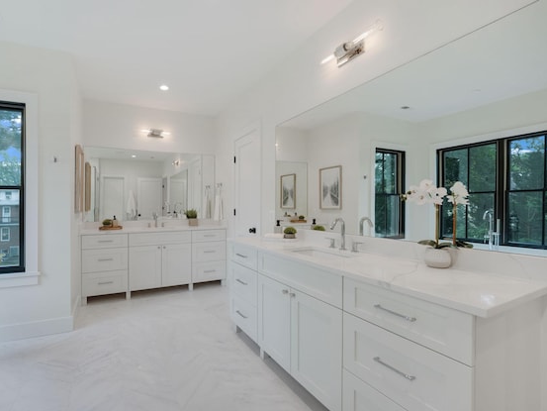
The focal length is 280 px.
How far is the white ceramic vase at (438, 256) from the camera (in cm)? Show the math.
Edge pixels: (423, 258), (452, 258)
Actual size ≈ 15.1 cm
Apparent size = 452 - 423 = 29 px
Distance from the camera = focal length · actual size / apparent size = 280 · 15.1 / 29 = 145.8 cm
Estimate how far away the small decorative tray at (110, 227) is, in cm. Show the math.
Edge pixels: (98, 227), (122, 227)
Actual size ≈ 32.9 cm
Apparent size = 122 - 98 = 24 px
Distance from the camera = focal length · actual size / apparent size = 280 · 32.9 / 24 = 383.8 cm
